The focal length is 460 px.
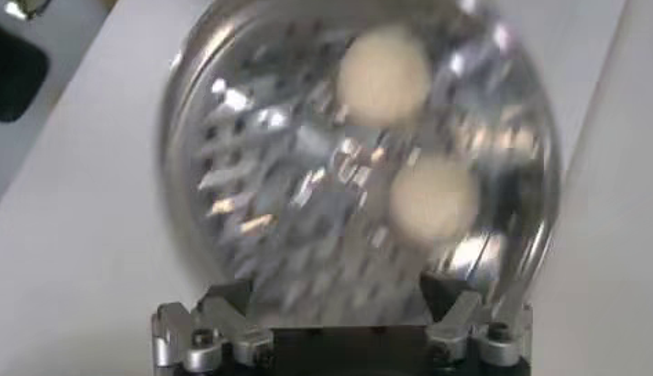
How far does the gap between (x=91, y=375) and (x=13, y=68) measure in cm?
72.9

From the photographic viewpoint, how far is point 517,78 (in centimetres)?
36.3

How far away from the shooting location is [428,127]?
1.324ft

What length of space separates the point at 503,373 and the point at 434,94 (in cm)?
30.2

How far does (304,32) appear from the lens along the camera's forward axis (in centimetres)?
38.8

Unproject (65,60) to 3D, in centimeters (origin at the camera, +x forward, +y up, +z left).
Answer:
(96.5, 27.0, 55.3)

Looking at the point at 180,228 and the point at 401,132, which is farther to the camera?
the point at 401,132

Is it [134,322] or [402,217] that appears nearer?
[402,217]

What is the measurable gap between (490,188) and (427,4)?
0.161m

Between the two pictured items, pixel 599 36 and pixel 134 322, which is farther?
pixel 599 36

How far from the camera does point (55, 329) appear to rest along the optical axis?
0.455m

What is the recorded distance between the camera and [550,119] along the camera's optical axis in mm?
349

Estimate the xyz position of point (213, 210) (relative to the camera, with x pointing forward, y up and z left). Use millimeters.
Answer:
(358, -18, 88)

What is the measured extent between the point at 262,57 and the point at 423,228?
19.1cm

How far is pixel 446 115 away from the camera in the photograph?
408 millimetres

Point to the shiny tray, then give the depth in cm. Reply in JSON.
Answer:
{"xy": [296, 188], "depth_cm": 37.6}

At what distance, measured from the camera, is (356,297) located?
0.373m

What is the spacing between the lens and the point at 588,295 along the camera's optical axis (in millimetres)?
596
